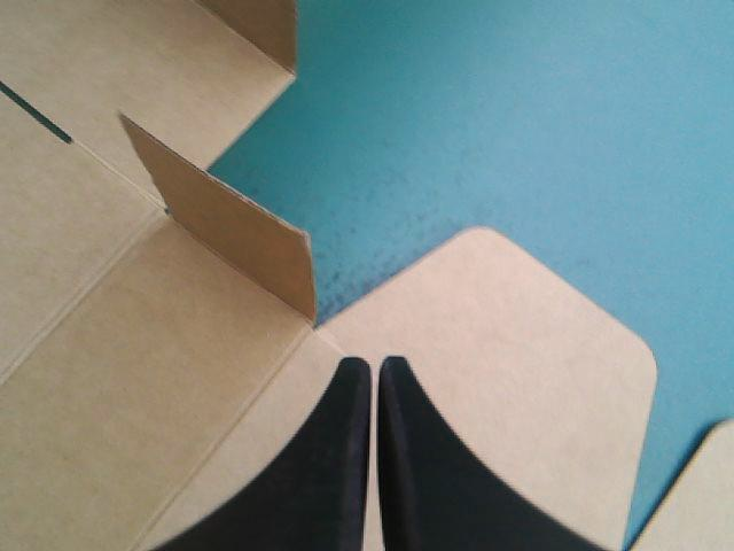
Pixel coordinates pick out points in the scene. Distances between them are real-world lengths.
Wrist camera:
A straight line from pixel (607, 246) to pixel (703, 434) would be 10.5 cm long.
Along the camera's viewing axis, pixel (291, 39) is 29.9 cm out.
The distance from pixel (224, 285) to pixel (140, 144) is 8.1 cm.
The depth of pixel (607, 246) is 31.0 cm.
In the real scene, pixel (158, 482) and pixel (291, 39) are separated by 22.5 cm, point to point.
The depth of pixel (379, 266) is 29.4 cm.
